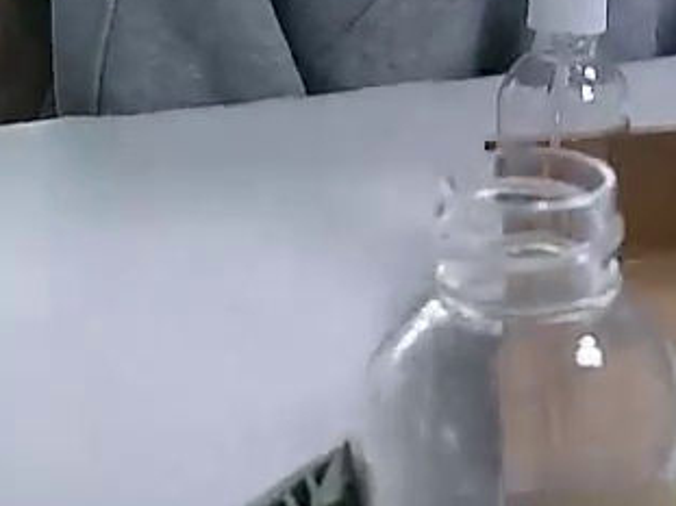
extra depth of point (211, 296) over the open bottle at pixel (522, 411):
0.332 m.
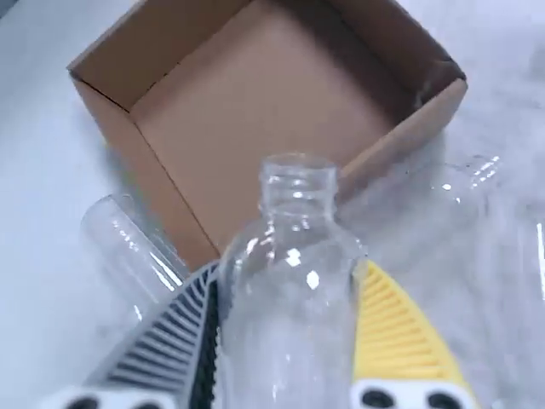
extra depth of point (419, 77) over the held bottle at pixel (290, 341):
0.120 m.
